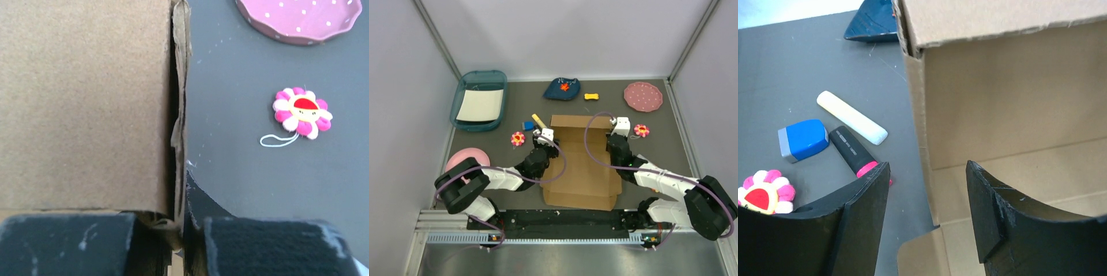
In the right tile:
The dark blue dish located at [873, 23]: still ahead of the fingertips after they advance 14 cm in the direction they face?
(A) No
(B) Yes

(B) Yes

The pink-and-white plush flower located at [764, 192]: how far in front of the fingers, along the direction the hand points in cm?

2.3 cm.

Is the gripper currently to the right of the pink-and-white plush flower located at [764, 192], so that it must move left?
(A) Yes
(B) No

(A) Yes

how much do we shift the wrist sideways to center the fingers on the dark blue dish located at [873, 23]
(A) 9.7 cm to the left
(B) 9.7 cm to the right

(A) 9.7 cm to the left

